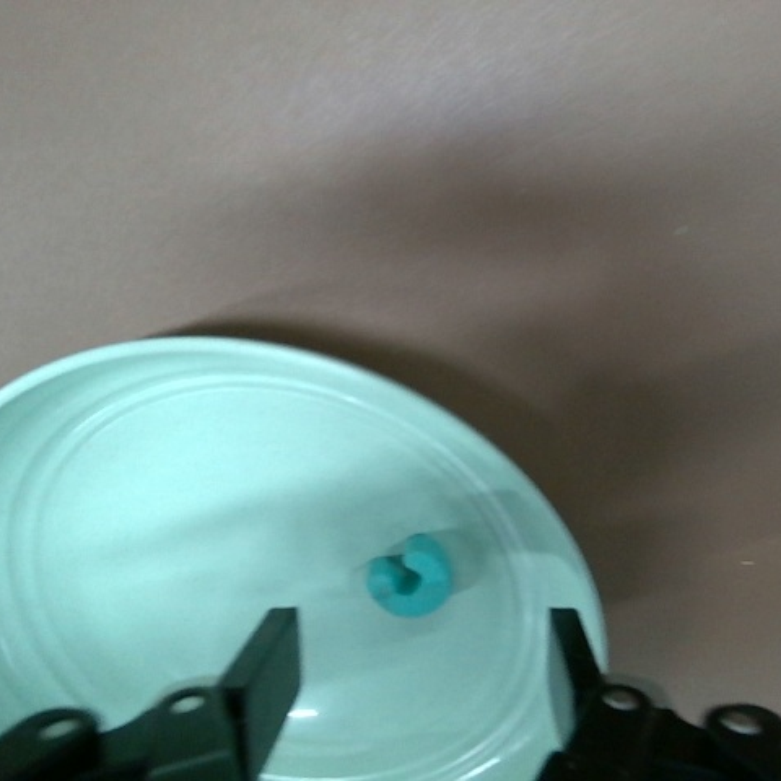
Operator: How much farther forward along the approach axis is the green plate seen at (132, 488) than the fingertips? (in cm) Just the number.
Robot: 1.6
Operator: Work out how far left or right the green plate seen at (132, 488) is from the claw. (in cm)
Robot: left by 8.3
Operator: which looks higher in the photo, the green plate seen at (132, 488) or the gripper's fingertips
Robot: the green plate seen at (132, 488)
